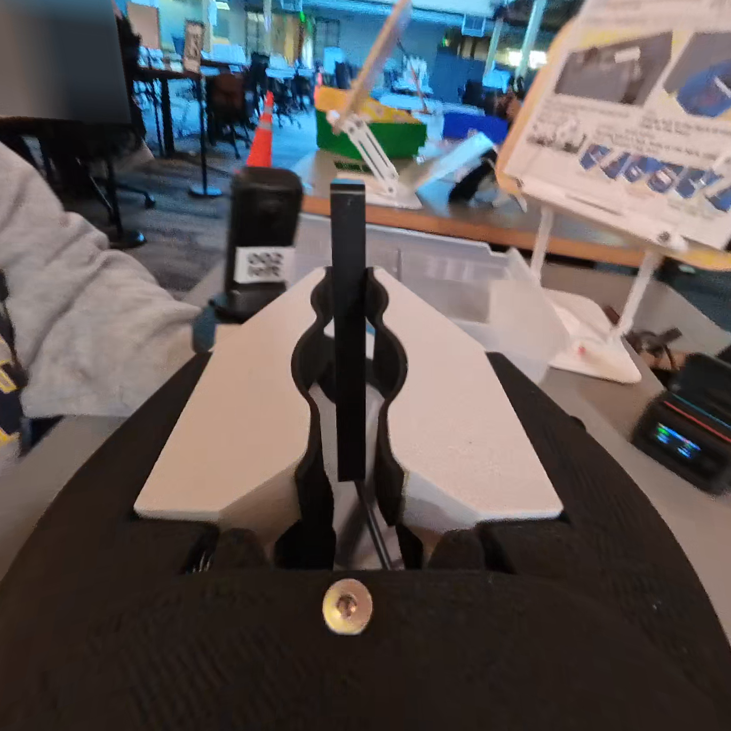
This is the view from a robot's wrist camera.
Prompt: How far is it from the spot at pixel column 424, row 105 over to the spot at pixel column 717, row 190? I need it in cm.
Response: Approx. 212.7 centimetres.

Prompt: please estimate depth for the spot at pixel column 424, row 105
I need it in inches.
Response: Approx. 84.0 inches.

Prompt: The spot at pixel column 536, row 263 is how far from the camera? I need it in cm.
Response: Approx. 62.1 centimetres.

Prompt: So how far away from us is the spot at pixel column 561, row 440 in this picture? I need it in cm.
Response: Approx. 7.9 centimetres.

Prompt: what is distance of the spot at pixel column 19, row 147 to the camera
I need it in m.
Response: Approx. 1.902 metres.

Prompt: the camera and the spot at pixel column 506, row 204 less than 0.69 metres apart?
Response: No.

